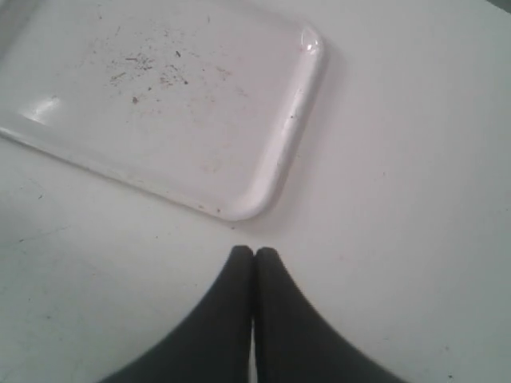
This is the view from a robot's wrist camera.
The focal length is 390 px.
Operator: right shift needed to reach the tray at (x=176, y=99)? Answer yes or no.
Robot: No
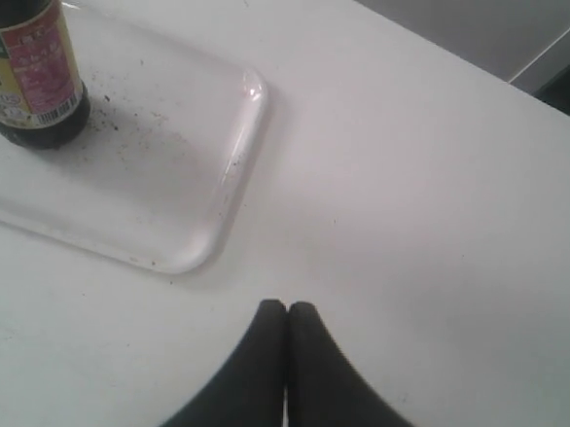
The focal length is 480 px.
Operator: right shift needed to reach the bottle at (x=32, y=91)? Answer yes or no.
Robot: No
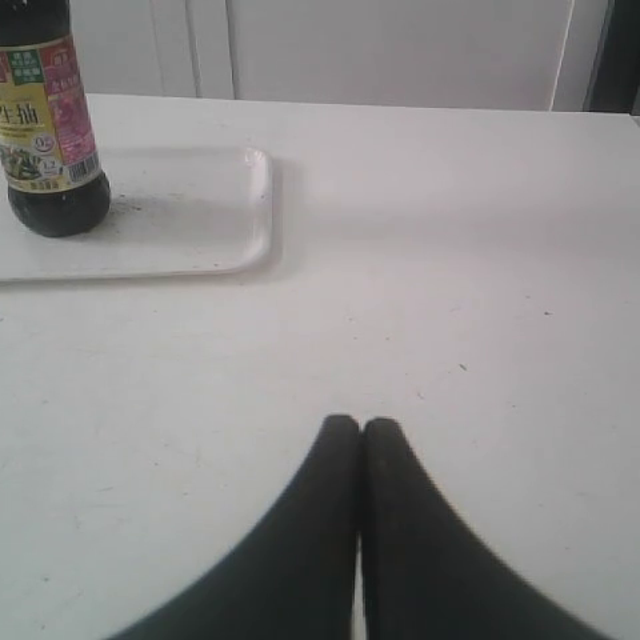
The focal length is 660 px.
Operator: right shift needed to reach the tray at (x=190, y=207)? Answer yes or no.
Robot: No
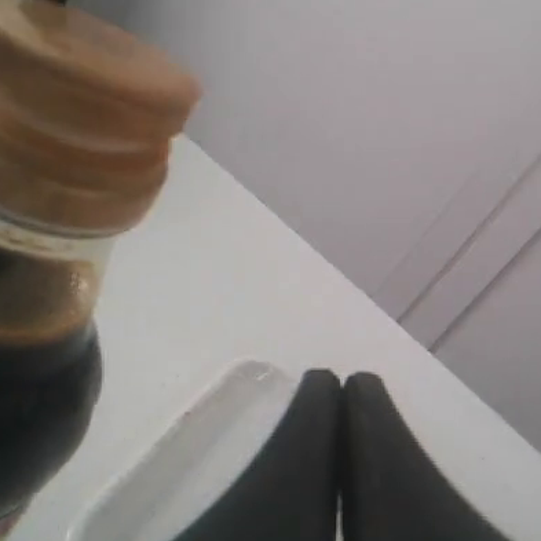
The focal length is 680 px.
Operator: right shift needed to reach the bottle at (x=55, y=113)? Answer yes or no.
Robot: No
